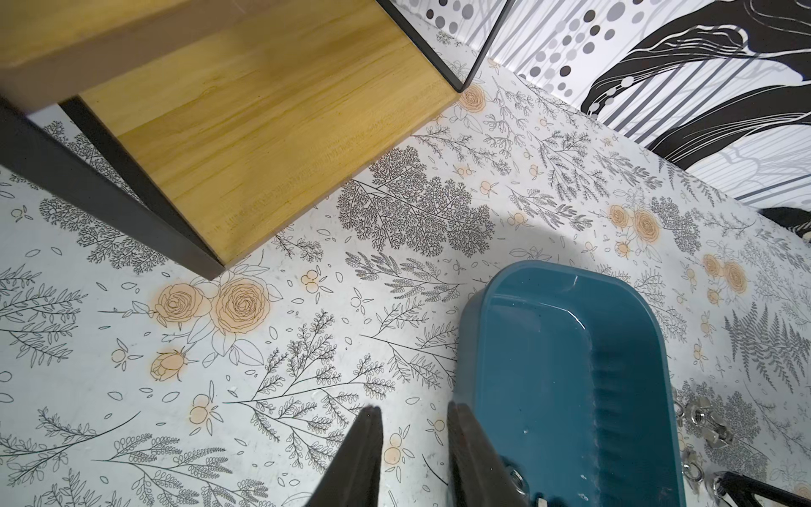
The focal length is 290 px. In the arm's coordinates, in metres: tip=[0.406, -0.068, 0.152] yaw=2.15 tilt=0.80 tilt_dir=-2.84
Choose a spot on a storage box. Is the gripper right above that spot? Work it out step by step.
Storage box: pixel (548, 351)
Going straight down, the gripper lands at: (362, 376)
Error right in the image ≈ 0.170 m
Error up in the image ≈ 0.017 m
Image right, in the arm's axes = (cos(yaw), sin(yaw)) = (cos(2.15), sin(2.15)) = (-0.547, 0.837)
Image up, in the arm's axes = (-sin(yaw), cos(yaw)) = (-0.837, -0.547)
Move = error right * image right + error up * image up = 0.170 * (-0.547, 0.837) + 0.017 * (-0.837, -0.547) = (-0.107, 0.133) m
Target = tip + move = (0.406, -0.068) + (-0.107, 0.133) = (0.299, 0.065) m
Length of the move = sqrt((-0.107)^2 + 0.133^2) = 0.171 m
Lined up (within 0.02 m)? 0.171 >= 0.02, so no
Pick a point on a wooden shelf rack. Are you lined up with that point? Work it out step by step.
Wooden shelf rack: pixel (263, 131)
Going straight down, the gripper lands at: (362, 376)
Error right in the image ≈ -0.092 m
Error up in the image ≈ 0.184 m
Image right, in the arm's axes = (cos(yaw), sin(yaw)) = (cos(2.15), sin(2.15)) = (-0.547, 0.837)
Image up, in the arm's axes = (-sin(yaw), cos(yaw)) = (-0.837, -0.547)
Move = error right * image right + error up * image up = -0.092 * (-0.547, 0.837) + 0.184 * (-0.837, -0.547) = (-0.104, -0.178) m
Target = tip + move = (0.406, -0.068) + (-0.104, -0.178) = (0.302, -0.246) m
Length of the move = sqrt((-0.104)^2 + (-0.178)^2) = 0.206 m
Lined up (within 0.02 m)? 0.206 >= 0.02, so no
